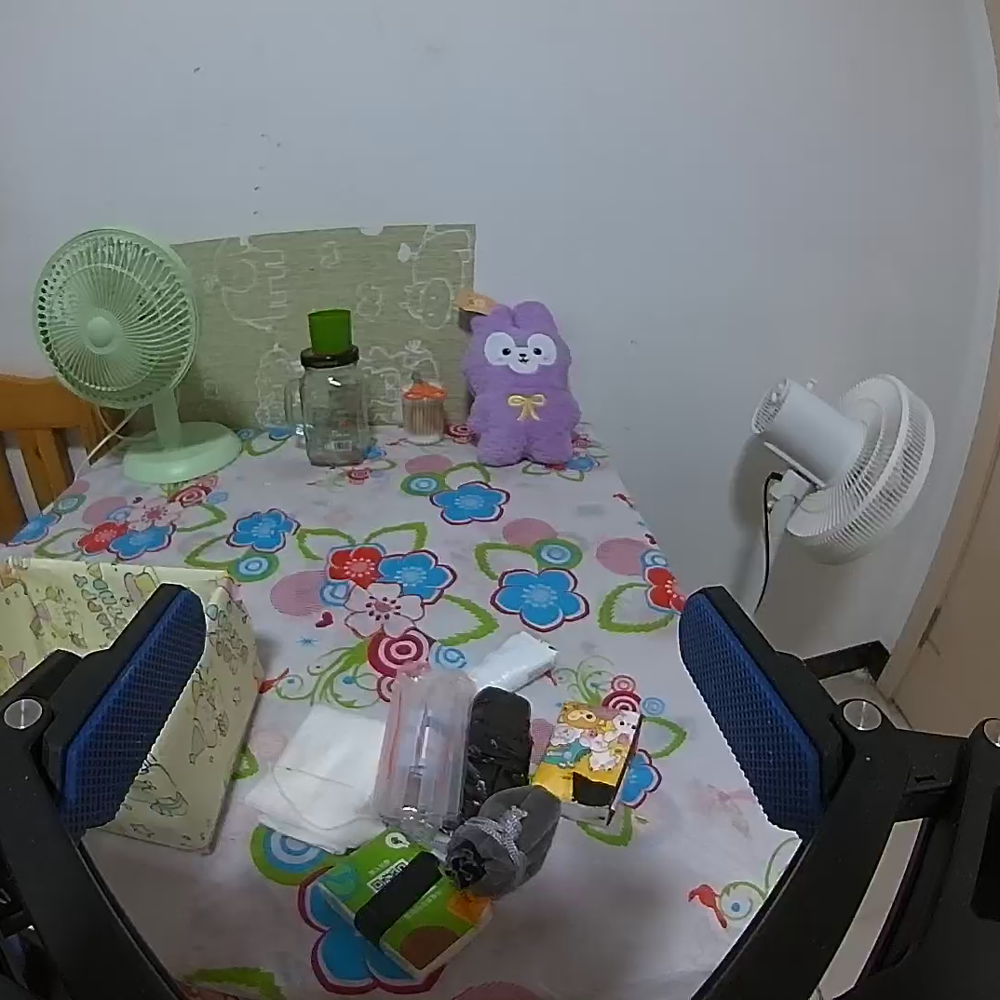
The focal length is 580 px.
After mirroring the image top-to-bottom, which would appear higher, the white floor fan at (861, 455) or the green desk fan at (116, 304)?
A. the white floor fan
B. the green desk fan
A
From the camera's view, the space between the white floor fan at (861, 455) and the green desk fan at (116, 304) lies on which side of the white floor fan at (861, 455), left or right?
A. right
B. left
B
Seen from the reverse side of a transparent slide of this photo, which side of the white floor fan at (861, 455) is the green desk fan at (116, 304) on: right or left?
A. left
B. right
B
